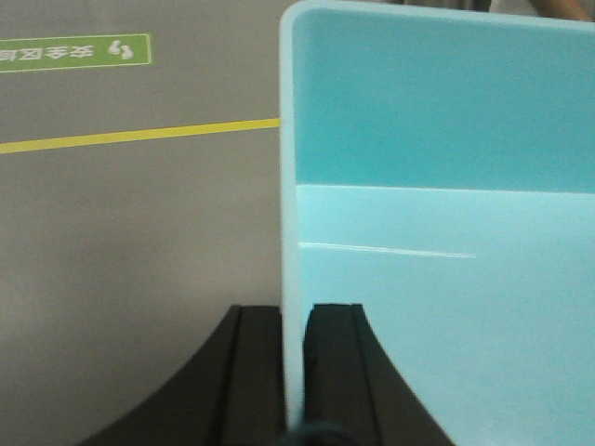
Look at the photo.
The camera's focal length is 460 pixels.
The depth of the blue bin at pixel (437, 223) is two hundred forty-seven millimetres.
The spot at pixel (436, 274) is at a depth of two hundred twenty millimetres.
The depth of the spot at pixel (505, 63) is one hundred seventy-four millimetres.
